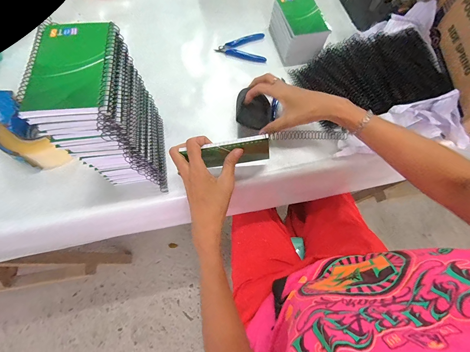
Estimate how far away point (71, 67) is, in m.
0.26
